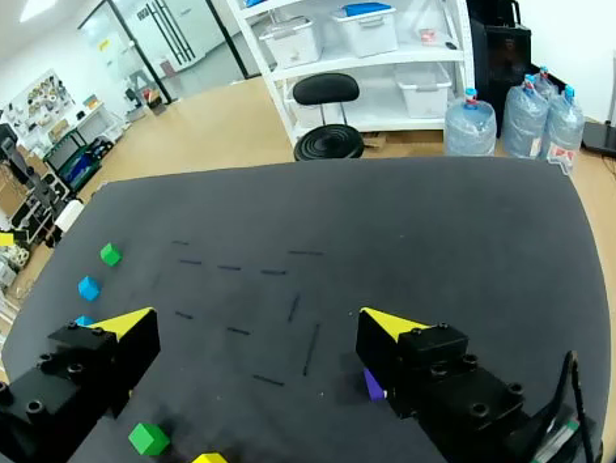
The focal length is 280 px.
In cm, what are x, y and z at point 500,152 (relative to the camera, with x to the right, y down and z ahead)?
(110.2, -41.4, 123.4)

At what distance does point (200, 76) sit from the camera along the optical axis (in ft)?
11.362

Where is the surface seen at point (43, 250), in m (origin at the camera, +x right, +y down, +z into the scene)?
(-3.121, 0.293, 2.174)

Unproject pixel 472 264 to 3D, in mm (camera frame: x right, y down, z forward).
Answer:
(185, 39, 268)

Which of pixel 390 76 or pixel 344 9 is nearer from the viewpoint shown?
pixel 344 9

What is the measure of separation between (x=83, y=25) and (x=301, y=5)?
4.672 meters

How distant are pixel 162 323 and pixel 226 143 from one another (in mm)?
2190

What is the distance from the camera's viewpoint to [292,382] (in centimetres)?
24.8

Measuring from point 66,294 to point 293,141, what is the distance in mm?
1583

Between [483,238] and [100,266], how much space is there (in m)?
0.663

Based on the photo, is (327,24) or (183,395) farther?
(327,24)

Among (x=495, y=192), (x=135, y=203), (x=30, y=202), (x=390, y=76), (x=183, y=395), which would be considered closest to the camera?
(x=183, y=395)

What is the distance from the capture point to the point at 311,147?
1245 mm

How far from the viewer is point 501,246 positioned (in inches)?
10.48

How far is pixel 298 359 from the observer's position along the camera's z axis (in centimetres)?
26.2

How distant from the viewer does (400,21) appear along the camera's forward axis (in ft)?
4.105

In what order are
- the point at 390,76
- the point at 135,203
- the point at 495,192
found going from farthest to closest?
the point at 390,76 → the point at 135,203 → the point at 495,192

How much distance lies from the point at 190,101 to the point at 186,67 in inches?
22.16

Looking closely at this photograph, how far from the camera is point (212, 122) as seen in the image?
2.682 meters

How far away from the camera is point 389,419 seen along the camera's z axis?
0.200 metres

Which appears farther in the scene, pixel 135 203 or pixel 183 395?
pixel 135 203

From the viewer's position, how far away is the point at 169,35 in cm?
288.5

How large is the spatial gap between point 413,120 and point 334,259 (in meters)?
1.396
